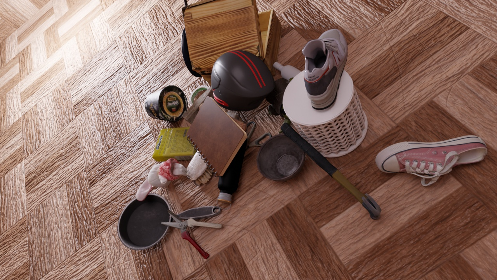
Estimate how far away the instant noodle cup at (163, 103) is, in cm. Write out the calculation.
Edges: (144, 103), (187, 104)
Physical size parallel to the image plane ≈ 16.4 cm
Apparent size = √((187 − 144)² + (104 − 103)²) = 43 px
Focal length ≈ 360 px
Distance = focal length × physical size ÷ apparent size = 360 × 16.4 ÷ 43 = 137.3 cm
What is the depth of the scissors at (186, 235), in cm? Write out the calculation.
Edges: (162, 224), (222, 225)
Physical size parallel to the image plane ≈ 17.7 cm
Apparent size = √((222 − 162)² + (225 − 224)²) = 60 px
Distance = focal length × physical size ÷ apparent size = 360 × 17.7 ÷ 60 = 106.2 cm
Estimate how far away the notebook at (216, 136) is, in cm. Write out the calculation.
Edges: (207, 96), (221, 176)
Physical size parallel to the image plane ≈ 25.0 cm
Apparent size = √((221 − 207)² + (176 − 96)²) = 81 px
Distance = focal length × physical size ÷ apparent size = 360 × 25.0 ÷ 81 = 111.1 cm
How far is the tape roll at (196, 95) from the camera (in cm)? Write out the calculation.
Edges: (190, 104), (209, 86)
Physical size parallel to the image plane ≈ 9.8 cm
Apparent size = √((209 − 190)² + (104 − 86)²) = 26 px
Distance = focal length × physical size ÷ apparent size = 360 × 9.8 ÷ 26 = 135.7 cm
